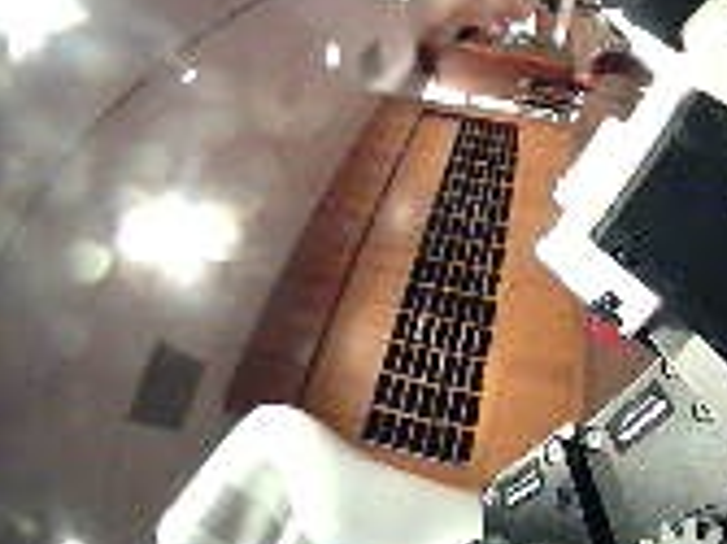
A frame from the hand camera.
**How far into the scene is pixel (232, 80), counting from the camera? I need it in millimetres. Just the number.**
2234

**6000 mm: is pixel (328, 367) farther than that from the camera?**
No

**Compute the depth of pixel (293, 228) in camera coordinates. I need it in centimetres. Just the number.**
356.7

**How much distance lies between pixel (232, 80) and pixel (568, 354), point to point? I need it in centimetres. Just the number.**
355.0

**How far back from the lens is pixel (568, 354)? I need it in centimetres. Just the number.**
254.6

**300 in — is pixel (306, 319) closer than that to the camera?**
Yes

